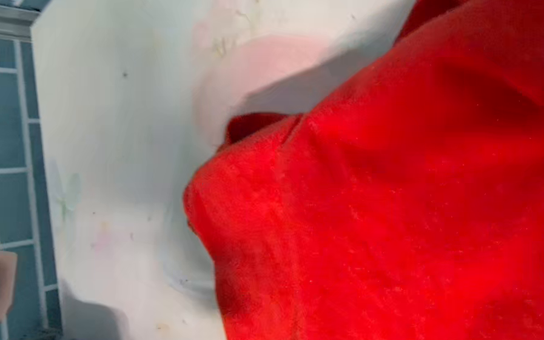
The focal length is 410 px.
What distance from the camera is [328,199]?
153 millimetres

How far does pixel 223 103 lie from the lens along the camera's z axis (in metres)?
0.28

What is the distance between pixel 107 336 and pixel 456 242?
0.43m

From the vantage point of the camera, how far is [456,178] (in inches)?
4.86

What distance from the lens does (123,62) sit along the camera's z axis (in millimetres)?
398

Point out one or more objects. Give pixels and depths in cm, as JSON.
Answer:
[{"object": "loose red cloth", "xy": [542, 216], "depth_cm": 11.0}]

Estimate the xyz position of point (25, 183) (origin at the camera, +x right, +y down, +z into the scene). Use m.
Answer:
(-0.307, 0.015, 0.625)

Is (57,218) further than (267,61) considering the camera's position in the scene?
Yes

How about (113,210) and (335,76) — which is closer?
(335,76)

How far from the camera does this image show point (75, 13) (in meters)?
0.48

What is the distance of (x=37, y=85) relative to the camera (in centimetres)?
59.8

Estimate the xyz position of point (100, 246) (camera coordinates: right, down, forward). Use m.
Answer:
(-0.163, 0.071, 0.469)

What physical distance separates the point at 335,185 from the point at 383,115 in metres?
0.03

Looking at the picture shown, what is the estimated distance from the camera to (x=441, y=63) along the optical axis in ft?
0.36

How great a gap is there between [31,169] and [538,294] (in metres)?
0.64

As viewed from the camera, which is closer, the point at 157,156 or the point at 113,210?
the point at 157,156

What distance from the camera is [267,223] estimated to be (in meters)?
0.20

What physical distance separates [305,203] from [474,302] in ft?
0.23
